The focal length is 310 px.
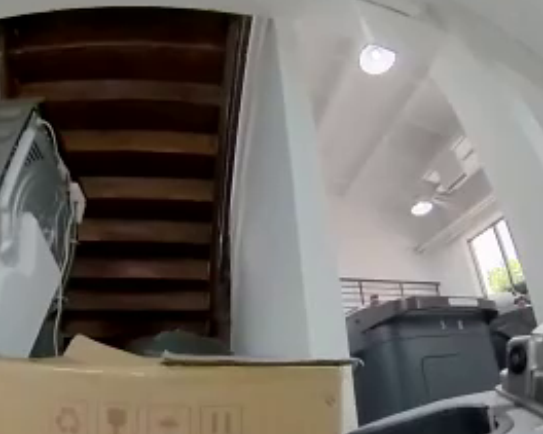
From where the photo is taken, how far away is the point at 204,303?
2.270 meters

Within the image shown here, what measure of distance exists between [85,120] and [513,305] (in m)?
2.397

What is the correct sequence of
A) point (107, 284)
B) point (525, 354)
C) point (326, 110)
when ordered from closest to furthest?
point (525, 354)
point (107, 284)
point (326, 110)

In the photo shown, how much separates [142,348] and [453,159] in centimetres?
526.0

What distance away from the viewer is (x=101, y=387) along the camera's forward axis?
0.982ft

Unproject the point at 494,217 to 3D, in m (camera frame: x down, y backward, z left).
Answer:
(-0.204, -5.495, -4.448)

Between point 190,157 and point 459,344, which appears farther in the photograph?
point 190,157

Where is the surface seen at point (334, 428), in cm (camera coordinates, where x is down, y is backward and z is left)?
(26.8, -32.9, -8.1)

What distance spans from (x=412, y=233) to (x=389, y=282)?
1.250m

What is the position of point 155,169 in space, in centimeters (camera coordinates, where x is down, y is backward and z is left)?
(-30.3, -187.3, 69.8)

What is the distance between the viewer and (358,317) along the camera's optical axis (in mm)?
882

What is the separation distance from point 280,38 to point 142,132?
942 millimetres

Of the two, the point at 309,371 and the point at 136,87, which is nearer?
the point at 309,371

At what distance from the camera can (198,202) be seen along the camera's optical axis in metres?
1.917

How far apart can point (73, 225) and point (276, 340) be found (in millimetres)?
1008

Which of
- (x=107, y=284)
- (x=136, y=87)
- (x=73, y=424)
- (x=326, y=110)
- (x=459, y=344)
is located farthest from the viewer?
(x=326, y=110)

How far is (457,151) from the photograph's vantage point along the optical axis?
464.6 cm

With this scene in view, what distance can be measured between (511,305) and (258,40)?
67.44 inches

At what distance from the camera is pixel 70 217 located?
1.219m

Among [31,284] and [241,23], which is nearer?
[31,284]

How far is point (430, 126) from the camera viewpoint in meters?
4.236

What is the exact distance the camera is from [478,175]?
5047 millimetres

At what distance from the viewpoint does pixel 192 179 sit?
1.947 metres
